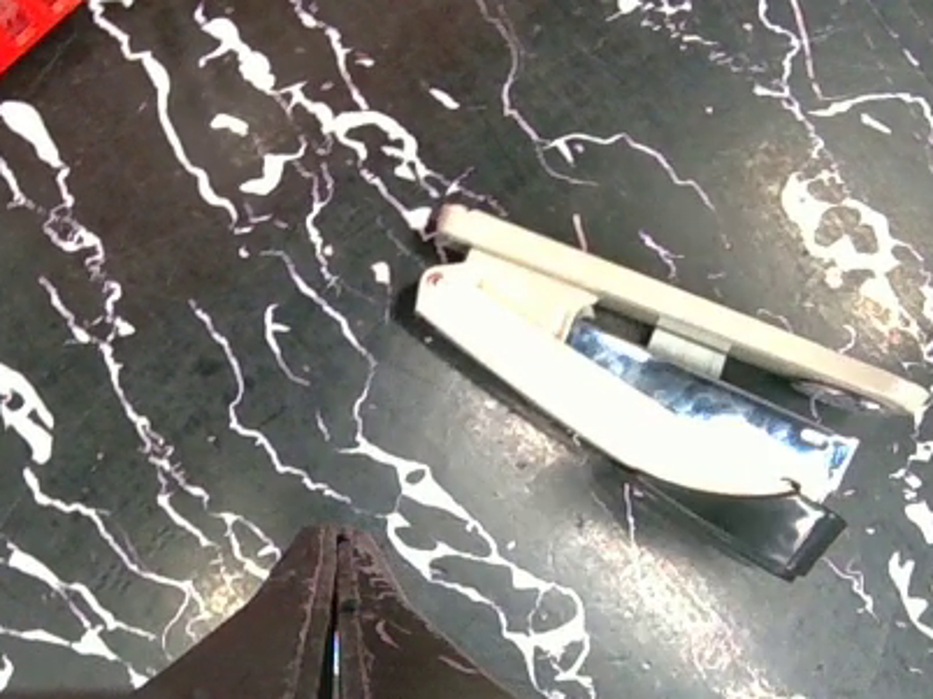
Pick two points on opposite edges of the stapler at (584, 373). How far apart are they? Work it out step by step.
Real size ≈ 14.7 cm
Opposite edges: (416, 305), (840, 477)
Apparent size = √((840 − 416)² + (477 − 305)²) = 458 px
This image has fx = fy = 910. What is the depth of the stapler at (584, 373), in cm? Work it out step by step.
Depth = focal length × real size / apparent size = 910 × 14.7 / 458 = 29.2 cm
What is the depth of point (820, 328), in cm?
29.1
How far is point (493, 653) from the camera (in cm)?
29.0
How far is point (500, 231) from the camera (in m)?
0.257
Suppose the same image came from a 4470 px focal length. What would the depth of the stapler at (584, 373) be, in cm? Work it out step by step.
Depth = focal length × real size / apparent size = 4470 × 14.7 / 458 = 143.5 cm
